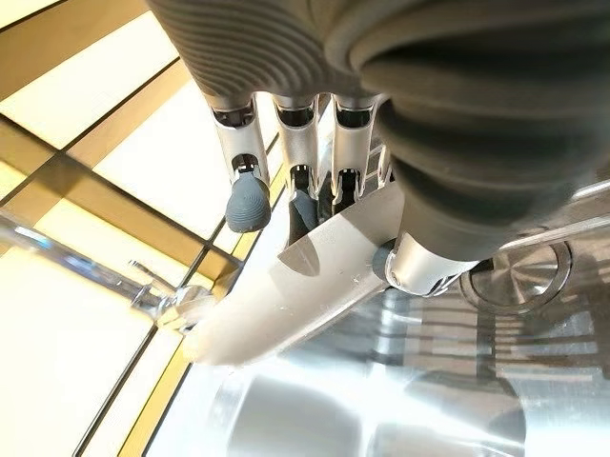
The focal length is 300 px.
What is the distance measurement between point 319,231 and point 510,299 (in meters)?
0.387

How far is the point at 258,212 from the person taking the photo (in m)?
0.125

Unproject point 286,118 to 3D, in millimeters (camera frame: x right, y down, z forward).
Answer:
(-12, -58, 137)

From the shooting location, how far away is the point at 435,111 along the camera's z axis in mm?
54

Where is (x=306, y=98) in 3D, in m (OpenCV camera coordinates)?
(-0.002, -0.055, 0.111)

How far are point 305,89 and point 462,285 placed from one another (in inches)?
17.52

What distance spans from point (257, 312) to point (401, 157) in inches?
3.87

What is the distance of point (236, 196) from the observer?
0.125 meters

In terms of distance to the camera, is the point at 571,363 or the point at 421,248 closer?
the point at 421,248

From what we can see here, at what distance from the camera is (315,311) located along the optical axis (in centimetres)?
13.3

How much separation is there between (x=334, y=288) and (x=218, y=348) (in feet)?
0.228

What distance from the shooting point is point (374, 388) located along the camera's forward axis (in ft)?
1.457

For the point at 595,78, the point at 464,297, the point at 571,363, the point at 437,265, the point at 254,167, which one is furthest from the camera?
the point at 464,297

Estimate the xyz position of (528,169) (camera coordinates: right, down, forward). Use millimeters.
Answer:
(38, -13, 52)

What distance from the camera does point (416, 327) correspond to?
468mm

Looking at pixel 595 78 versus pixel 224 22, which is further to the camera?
pixel 224 22

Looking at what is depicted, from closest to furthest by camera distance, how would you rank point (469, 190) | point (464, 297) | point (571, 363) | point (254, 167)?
point (469, 190)
point (254, 167)
point (571, 363)
point (464, 297)

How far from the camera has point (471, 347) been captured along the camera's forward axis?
402mm

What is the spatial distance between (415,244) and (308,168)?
0.087 meters

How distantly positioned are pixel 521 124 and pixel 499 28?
0.015 meters

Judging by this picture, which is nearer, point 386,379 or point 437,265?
point 437,265

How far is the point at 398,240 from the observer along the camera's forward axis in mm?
102

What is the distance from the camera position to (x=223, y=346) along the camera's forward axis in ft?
0.489
